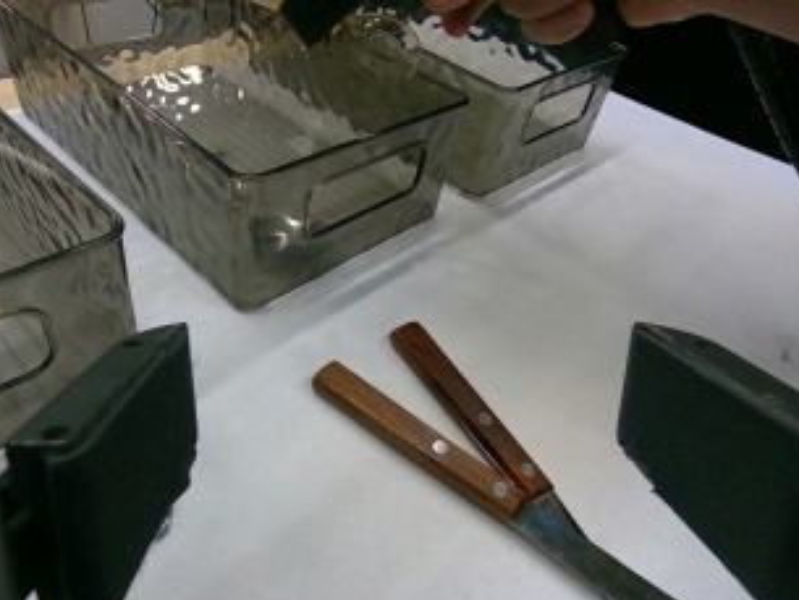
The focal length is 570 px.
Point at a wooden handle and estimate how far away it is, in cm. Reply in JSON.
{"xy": [341, 386], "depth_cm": 24.1}
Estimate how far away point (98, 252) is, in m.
0.19
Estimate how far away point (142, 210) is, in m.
0.31
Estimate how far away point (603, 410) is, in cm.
26.3
